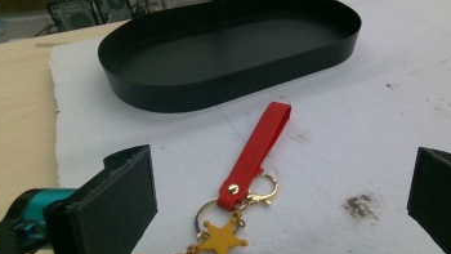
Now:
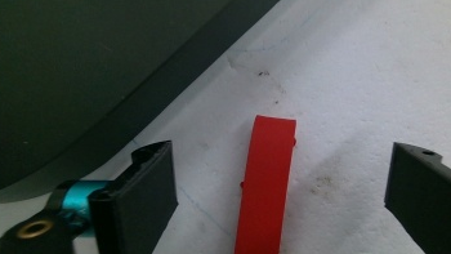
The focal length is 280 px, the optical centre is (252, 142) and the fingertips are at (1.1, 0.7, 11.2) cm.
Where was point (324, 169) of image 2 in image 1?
[301, 132]
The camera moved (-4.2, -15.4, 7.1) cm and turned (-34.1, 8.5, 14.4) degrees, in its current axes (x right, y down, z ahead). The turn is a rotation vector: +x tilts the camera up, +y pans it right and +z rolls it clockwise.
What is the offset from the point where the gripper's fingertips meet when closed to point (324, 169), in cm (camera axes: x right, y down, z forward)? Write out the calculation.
Same point in image 1: (301, 132)
Lens distortion: small
Corrected for the turn = (301, 132) rotated by (34.1, -8.5, -14.4) degrees = (235, -69)
Parallax in y = -69 - 169 = -238 px
Pixels from centre = -69 - 142 = -211 px
Depth = (focal length * move down - pixels from centre * move ahead) / parallax = (280 * (-15.4) - (-211) * 7.1) / (-238) = (-4312 - (-1498.1)) / (-238) = -2813.9 / (-238) = 11.8 cm
Right of the camera = (x - centre x) * depth / focal length = (324 - 252) * 11.8 / 280 = 3.0 cm
Down from the camera = (y - centre y) * depth / focal length = (169 - 142) * 11.8 / 280 = 1.1 cm
From the fingertips = (right, down, depth) - fingertips = (3.0, 1.1, 11.8) - (1.1, 0.7, 11.2) = (1.9, 0.4, 0.6) cm
Between the fingers? yes
